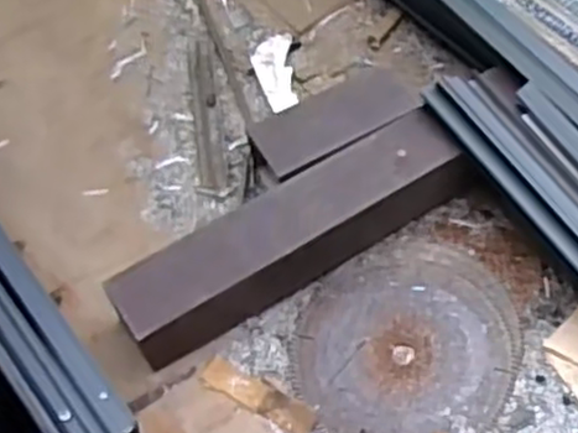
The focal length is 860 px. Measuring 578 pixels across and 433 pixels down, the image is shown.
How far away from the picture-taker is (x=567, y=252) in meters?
0.869

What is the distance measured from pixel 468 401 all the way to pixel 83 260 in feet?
1.501

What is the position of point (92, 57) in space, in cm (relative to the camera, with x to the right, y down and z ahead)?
(-25.0, -20.6, 119.8)

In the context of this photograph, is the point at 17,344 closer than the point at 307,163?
Yes

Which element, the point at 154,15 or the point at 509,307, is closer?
the point at 509,307

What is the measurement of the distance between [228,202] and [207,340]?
7.38 inches

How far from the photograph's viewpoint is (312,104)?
104.8 centimetres

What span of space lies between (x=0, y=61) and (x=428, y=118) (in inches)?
22.57

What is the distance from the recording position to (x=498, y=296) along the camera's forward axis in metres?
0.948

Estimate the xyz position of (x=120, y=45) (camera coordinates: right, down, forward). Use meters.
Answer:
(-0.216, -0.225, 1.209)

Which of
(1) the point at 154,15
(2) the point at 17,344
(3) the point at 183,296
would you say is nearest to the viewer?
(2) the point at 17,344

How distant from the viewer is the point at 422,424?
866mm

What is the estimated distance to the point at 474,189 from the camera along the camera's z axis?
1025 millimetres

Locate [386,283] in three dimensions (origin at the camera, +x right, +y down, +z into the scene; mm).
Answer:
(111, 76, 963)

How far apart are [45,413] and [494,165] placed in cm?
51.4

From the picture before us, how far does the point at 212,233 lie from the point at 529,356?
1.195ft

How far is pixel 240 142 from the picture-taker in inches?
42.73

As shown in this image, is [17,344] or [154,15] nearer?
[17,344]

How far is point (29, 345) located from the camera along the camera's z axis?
76.4 cm

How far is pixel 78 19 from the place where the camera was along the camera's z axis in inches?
48.70

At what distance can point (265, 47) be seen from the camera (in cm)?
116.0

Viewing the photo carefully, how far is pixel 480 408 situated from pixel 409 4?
1.840ft

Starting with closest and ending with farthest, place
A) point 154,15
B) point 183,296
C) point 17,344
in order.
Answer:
point 17,344 < point 183,296 < point 154,15
